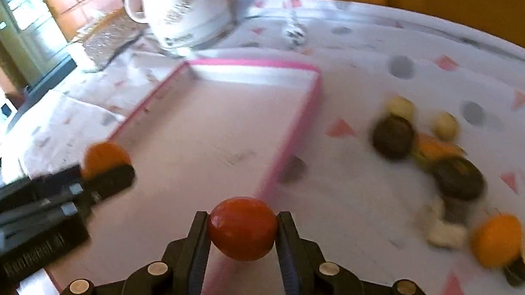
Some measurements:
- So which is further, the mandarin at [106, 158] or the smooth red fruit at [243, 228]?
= mandarin
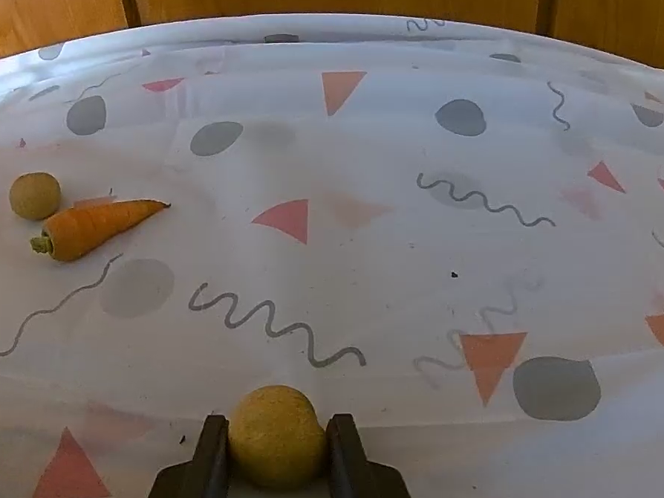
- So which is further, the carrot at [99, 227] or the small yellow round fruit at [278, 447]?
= carrot
